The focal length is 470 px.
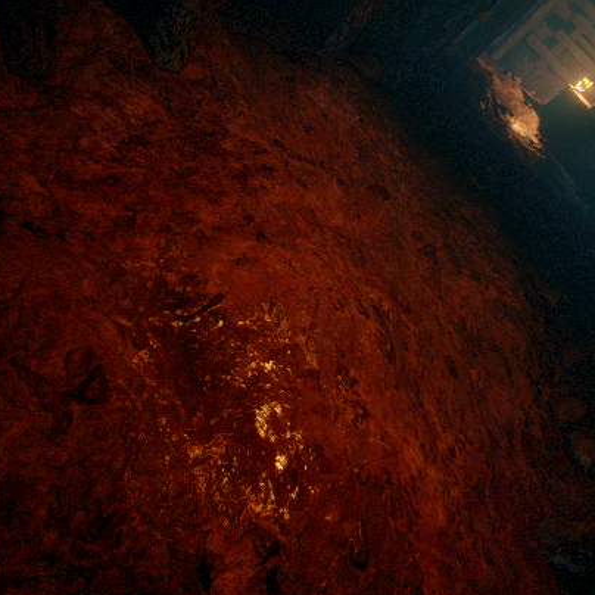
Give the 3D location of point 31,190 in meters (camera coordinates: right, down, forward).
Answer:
(-1.22, -0.49, 2.02)

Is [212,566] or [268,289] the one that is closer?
[212,566]

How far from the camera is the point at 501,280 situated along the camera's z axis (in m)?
4.77

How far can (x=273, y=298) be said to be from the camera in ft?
8.20

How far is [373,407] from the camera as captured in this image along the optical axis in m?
2.51

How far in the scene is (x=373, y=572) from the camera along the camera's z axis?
6.71 ft

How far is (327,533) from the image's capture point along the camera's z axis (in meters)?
1.97

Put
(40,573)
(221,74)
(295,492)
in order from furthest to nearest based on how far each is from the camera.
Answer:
(221,74) → (295,492) → (40,573)

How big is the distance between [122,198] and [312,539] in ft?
5.96

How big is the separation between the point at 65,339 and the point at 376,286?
7.62ft

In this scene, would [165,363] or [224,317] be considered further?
[224,317]

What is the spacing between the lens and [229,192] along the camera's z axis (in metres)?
2.81

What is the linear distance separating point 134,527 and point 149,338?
790 mm

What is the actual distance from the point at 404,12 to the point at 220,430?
640 centimetres

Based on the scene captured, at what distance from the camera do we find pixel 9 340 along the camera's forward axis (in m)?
1.49

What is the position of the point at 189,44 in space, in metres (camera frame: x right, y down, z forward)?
(-0.74, -1.73, 3.09)

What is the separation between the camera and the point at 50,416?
4.83 ft

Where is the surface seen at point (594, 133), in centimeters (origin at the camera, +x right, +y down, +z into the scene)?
(665, -375, 1144)

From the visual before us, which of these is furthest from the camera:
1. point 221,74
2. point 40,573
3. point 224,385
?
point 221,74

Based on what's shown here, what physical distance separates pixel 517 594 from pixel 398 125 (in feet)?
14.6

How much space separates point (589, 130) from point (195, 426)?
12.8 m

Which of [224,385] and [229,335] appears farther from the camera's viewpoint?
[229,335]

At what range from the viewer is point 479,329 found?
425cm
